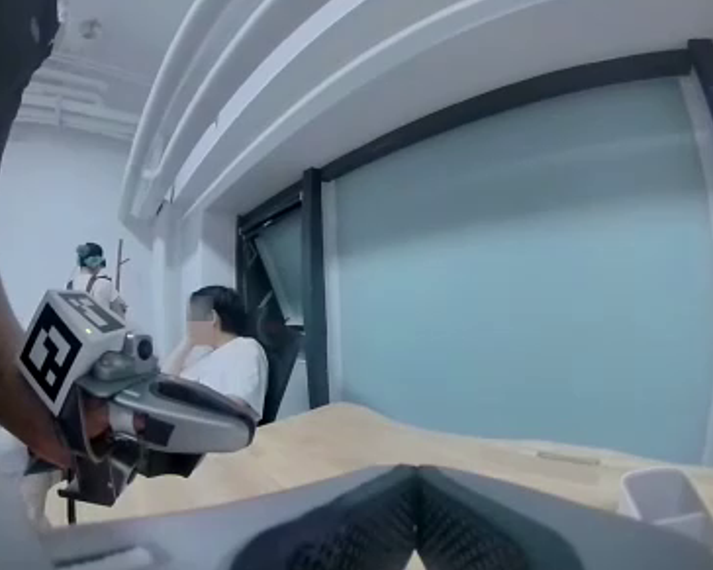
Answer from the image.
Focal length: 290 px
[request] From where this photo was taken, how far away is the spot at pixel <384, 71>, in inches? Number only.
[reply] 35.4
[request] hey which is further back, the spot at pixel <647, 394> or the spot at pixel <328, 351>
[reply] spot at pixel <328, 351>
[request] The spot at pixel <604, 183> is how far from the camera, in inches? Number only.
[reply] 27.2
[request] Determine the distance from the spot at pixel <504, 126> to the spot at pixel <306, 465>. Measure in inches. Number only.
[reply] 47.4
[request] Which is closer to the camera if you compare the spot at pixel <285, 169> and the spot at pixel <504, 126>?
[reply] spot at pixel <504, 126>
